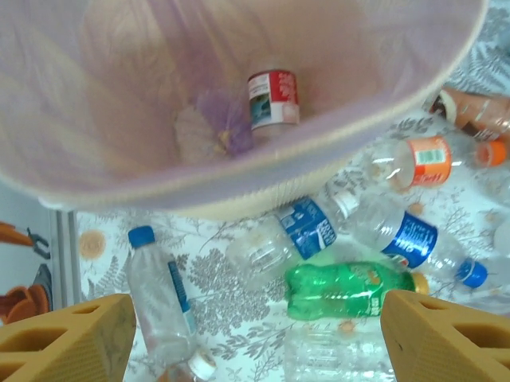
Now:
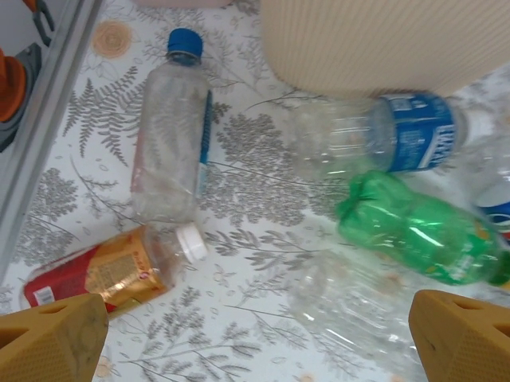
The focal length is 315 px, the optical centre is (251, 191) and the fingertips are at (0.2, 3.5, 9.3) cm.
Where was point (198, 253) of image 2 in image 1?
[208, 372]
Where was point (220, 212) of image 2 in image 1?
[213, 330]
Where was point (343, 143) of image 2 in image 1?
[265, 261]
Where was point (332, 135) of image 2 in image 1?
[257, 258]
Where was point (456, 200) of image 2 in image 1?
[364, 250]
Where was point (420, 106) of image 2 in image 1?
[300, 217]
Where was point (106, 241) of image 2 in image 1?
out of view
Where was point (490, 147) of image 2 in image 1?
[360, 216]
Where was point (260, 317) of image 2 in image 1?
out of view
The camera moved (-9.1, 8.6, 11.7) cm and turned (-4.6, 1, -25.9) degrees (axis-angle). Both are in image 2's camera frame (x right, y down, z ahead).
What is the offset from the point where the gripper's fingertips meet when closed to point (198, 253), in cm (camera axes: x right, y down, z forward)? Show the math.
Same point in image 1: (208, 372)
Lens distortion: small
Without the rotation = (208, 372) rotated by (4.6, -1, 25.9) degrees = (137, 305)
Parallax in x = 137 - 198 = -61 px
Pixels from centre = 137 - 251 = -114 px
Depth = (focal length × move right - pixels from centre × move ahead) / parallax = (315 × (-9.1) - (-114) × 11.7) / (-61) = (-2866.5 - (-1333.8)) / (-61) = -1532.7 / (-61) = 25.1 cm
Right of the camera = (x - centre x) × depth / focal length = (198 - 251) × 25.1 / 315 = -4.2 cm
Down from the camera = (y - centre y) × depth / focal length = (253 - 191) × 25.1 / 315 = 4.9 cm
Offset = (right, down, depth) - fingertips = (-4.2, 4.9, 25.1) - (0.2, 3.5, 9.3) = (-4.4, 1.4, 15.8) cm
Would closing now pinch that exact spot? no
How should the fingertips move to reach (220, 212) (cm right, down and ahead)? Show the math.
Same point in image 1: (213, 330)
Lens distortion: small
Without the rotation = (213, 330) rotated by (4.6, -1, 25.9) degrees = (159, 271)
Parallax in x = 159 - 220 = -61 px
Pixels from centre = 159 - 251 = -92 px
Depth = (focal length × move right - pixels from centre × move ahead) / parallax = (315 × (-9.1) - (-92) × 11.7) / (-61) = (-2866.5 - (-1076.4)) / (-61) = -1790.1 / (-61) = 29.3 cm
Right of the camera = (x - centre x) × depth / focal length = (220 - 251) × 29.3 / 315 = -2.9 cm
Down from the camera = (y - centre y) × depth / focal length = (212 - 191) × 29.3 / 315 = 2.0 cm
Offset = (right, down, depth) - fingertips = (-2.9, 2.0, 29.3) - (0.2, 3.5, 9.3) = (-3.1, -1.5, 20.0) cm
Would closing now pinch that exact spot? no
